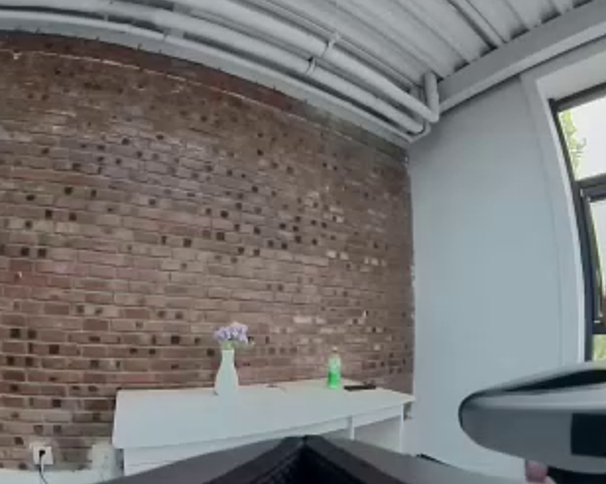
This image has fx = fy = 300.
- pixel (270,404) vs pixel (203,370) nearer: Pixel (270,404)
- relative depth pixel (170,132) wrt pixel (60,445): 1.9 feet
- measured depth of pixel (447,81): 6.8 feet
- farther from viewpoint pixel (408,288) vs pixel (128,366): Pixel (408,288)
